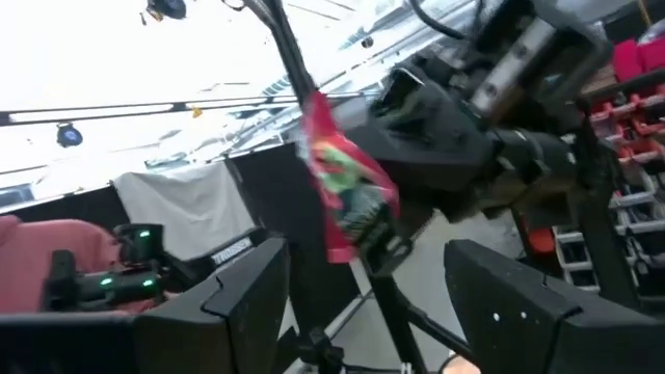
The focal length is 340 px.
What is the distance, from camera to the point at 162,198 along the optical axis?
207.9cm

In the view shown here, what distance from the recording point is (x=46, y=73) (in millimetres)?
2906

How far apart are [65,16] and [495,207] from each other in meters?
3.515

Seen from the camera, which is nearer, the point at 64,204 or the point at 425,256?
the point at 64,204

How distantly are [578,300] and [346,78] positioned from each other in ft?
17.571

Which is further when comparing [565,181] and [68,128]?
[68,128]

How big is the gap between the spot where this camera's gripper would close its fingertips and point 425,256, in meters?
3.989

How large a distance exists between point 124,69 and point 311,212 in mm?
2373

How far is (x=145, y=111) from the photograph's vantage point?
154.05 inches

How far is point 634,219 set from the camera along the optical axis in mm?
1798

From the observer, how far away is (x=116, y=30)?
2.940 meters

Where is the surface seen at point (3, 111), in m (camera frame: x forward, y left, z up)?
(2.924, 2.900, 0.685)

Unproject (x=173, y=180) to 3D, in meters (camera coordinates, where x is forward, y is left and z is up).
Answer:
(2.164, 1.043, 0.062)

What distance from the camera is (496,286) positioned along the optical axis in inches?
3.00

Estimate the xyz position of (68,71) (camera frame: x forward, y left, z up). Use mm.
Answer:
(3008, 2409, 1073)

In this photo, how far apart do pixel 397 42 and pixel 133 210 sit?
4428 millimetres

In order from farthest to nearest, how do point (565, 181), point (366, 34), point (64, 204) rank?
point (366, 34), point (64, 204), point (565, 181)

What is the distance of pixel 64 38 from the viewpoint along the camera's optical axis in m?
2.747

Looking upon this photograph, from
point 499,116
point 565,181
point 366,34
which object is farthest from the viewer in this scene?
point 366,34

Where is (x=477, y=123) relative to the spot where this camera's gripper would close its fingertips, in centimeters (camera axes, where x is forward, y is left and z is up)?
(7.3, -6.7, 5.5)

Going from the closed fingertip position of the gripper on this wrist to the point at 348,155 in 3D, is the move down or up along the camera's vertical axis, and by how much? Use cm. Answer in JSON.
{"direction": "up", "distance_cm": 3.5}

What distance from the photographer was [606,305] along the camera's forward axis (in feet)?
0.201

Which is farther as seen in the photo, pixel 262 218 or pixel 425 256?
pixel 425 256

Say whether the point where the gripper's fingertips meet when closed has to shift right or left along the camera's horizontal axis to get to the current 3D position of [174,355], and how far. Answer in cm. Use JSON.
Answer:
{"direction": "left", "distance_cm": 3.1}

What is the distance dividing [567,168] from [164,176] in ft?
7.437

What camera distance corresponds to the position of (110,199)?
6.061ft

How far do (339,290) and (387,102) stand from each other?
10.832ft
